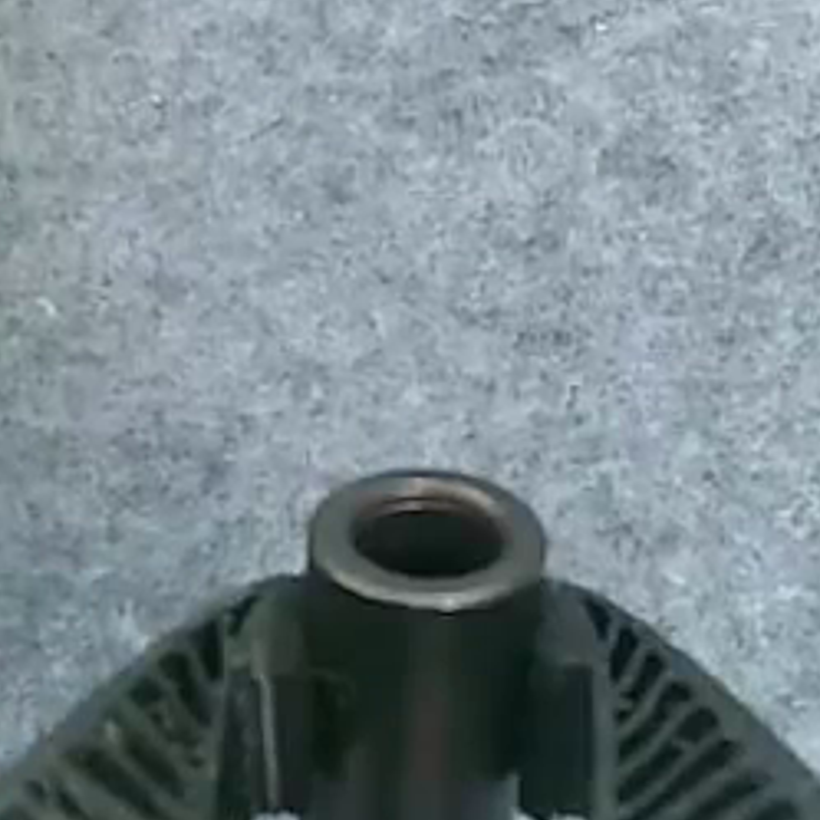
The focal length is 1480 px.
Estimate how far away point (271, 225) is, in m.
0.210
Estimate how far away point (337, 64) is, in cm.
21.6
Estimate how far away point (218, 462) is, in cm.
20.0
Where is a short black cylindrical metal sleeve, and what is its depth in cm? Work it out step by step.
Location: (423, 587)
Endpoints: (318, 699), (522, 711)
Span in pixels = √((522 - 318)² + (711 - 699)²) = 204 px
True span ≈ 1.6 cm
Distance = focal length × true span / span in pixels = 1480 × 1.6 / 204 = 11.6 cm
